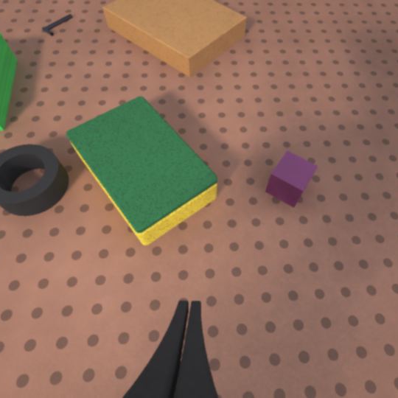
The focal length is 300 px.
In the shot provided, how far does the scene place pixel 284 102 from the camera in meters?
0.277

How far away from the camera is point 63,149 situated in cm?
25.5

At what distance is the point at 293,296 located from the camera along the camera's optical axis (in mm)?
193

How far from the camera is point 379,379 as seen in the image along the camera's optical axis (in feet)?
0.551

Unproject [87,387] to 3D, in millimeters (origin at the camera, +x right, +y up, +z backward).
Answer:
(-62, -106, -174)

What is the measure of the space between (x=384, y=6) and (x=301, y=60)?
0.526 feet

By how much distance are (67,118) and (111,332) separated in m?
0.184

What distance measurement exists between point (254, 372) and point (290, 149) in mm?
169

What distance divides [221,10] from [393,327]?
32.5 centimetres

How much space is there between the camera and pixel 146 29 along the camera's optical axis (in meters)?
0.297

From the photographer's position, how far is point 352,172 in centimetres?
23.8

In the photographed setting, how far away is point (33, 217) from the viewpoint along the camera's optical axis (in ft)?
0.742

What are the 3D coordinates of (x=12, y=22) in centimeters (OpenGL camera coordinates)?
(-19.9, 19.0, -34.1)

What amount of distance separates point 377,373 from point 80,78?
13.15 inches

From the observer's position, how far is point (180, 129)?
0.865 feet

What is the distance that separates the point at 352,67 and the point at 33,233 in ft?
1.082

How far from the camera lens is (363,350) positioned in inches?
6.91

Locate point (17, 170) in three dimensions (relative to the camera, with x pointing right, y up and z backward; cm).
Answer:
(-13.6, 2.1, -23.9)
